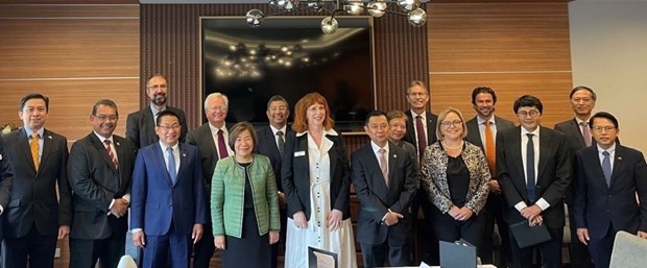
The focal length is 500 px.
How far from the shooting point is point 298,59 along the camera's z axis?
5.71 metres

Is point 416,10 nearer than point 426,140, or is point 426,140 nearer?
point 416,10

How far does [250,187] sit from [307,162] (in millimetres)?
437

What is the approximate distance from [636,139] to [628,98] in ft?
1.63

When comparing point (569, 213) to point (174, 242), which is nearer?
point (174, 242)

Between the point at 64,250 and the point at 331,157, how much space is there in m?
3.14

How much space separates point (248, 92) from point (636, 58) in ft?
15.2

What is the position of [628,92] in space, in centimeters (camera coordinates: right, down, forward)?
(367, -50, 596)

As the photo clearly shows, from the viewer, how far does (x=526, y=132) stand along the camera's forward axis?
12.4 feet

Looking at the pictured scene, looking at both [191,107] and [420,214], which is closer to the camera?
[420,214]

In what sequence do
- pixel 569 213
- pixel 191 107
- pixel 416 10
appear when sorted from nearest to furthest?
pixel 416 10, pixel 569 213, pixel 191 107

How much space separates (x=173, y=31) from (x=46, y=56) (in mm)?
1412

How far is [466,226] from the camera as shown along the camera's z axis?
358 cm

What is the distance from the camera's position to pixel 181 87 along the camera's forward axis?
563cm

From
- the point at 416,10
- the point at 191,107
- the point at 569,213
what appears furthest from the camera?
the point at 191,107

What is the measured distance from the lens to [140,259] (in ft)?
12.0

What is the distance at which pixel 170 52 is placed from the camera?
562 centimetres

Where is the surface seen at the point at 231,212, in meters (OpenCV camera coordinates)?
(-0.62, 0.52, 3.31)

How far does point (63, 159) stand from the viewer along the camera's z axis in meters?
3.67

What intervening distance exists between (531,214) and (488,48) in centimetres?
280

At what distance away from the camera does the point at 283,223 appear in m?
3.89

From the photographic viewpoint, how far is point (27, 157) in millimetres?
3502

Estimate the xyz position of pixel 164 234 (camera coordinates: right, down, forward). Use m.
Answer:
(-1.08, 0.68, 3.36)
